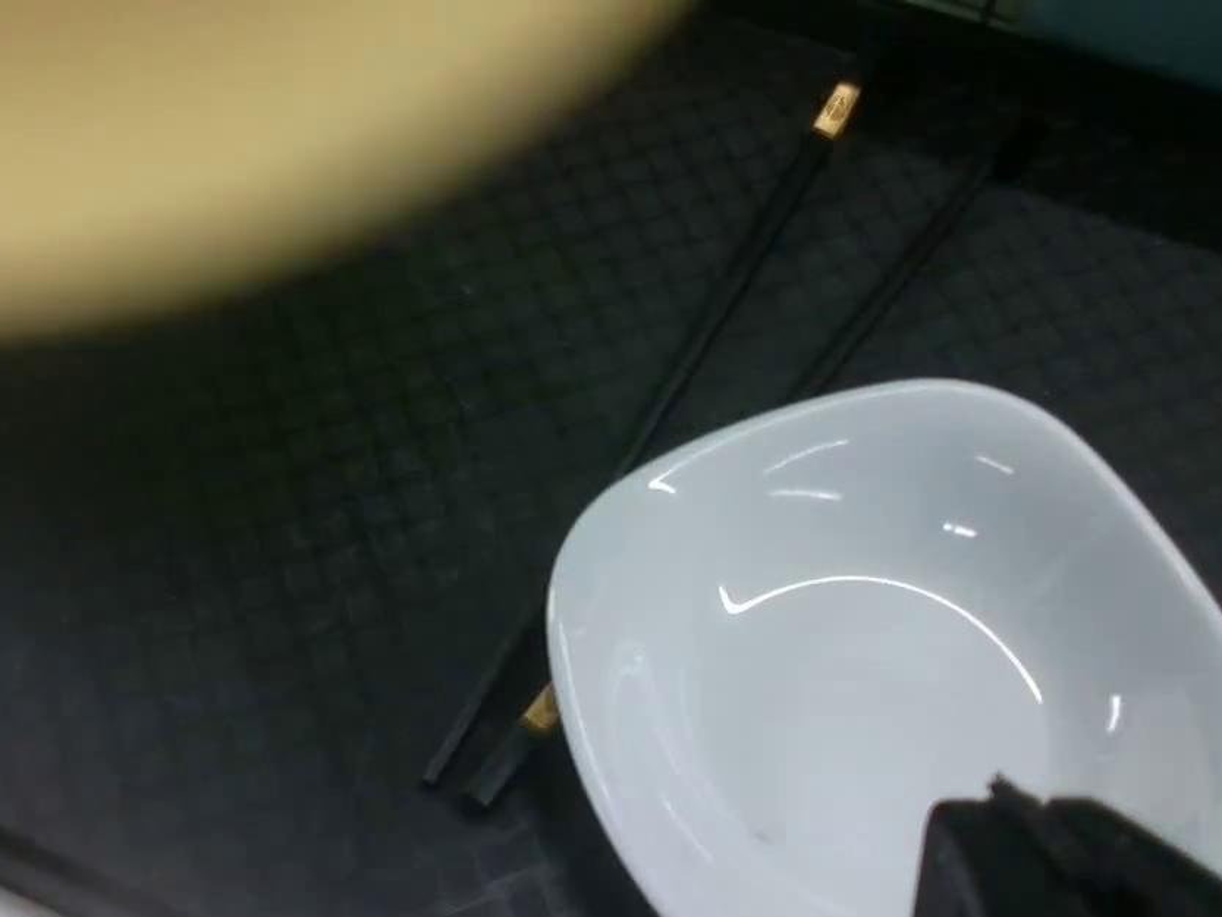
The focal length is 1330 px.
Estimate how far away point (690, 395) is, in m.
0.33
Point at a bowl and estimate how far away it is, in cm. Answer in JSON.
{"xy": [886, 611], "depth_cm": 29.7}
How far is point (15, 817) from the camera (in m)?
0.28
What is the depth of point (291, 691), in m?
0.29
